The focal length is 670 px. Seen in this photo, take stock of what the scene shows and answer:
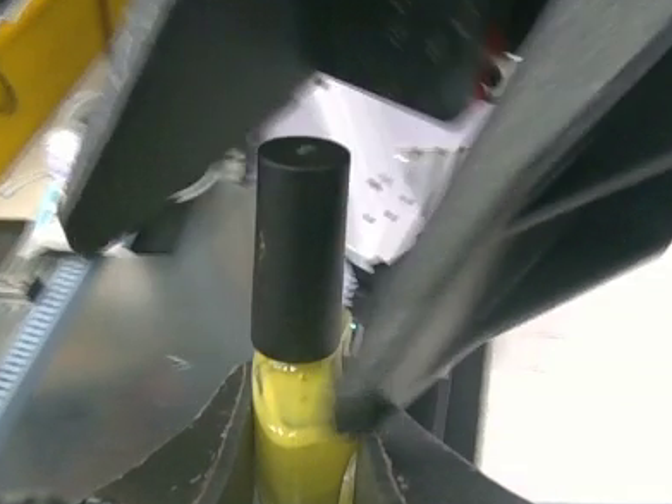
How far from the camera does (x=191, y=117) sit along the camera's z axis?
0.121 meters

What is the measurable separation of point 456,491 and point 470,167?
0.042m

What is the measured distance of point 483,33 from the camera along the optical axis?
0.140 meters

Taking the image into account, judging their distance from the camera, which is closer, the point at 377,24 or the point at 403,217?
the point at 377,24

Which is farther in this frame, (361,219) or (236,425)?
(361,219)

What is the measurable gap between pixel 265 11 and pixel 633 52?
69 mm

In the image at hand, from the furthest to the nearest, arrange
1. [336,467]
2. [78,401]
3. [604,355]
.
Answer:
[78,401] > [604,355] > [336,467]

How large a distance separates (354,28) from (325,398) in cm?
8.5

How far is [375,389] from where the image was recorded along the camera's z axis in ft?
0.318

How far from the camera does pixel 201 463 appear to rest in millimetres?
88

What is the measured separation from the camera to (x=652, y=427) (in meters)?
0.567

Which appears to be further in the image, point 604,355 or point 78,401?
point 78,401

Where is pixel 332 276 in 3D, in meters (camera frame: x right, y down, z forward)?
(-0.001, 0.004, 0.107)

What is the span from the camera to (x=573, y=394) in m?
0.601

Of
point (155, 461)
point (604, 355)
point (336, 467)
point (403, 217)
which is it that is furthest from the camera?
point (604, 355)

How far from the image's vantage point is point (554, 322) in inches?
25.99

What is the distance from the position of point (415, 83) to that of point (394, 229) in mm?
383

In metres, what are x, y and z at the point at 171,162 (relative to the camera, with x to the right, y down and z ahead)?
(-0.030, -0.016, 0.122)

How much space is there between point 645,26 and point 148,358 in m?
0.684

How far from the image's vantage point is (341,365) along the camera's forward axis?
11.3 centimetres

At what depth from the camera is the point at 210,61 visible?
0.120 m

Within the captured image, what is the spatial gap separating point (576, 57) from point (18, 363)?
30.43 inches

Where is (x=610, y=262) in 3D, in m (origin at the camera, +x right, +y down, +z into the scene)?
(0.048, 0.002, 0.118)
